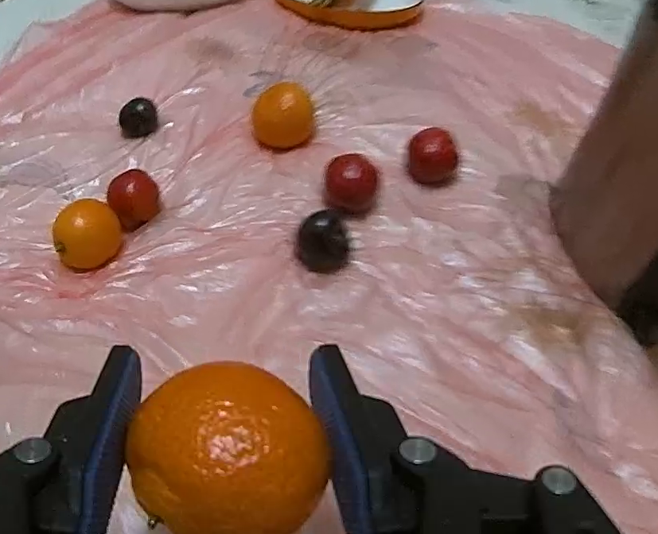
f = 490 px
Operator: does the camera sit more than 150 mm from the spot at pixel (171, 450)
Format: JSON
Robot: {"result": false}
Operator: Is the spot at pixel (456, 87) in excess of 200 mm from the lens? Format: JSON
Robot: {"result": true}
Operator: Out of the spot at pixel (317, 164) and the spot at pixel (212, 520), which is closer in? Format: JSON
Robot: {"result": "spot at pixel (212, 520)"}
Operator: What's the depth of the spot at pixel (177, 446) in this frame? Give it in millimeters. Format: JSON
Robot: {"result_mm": 86}
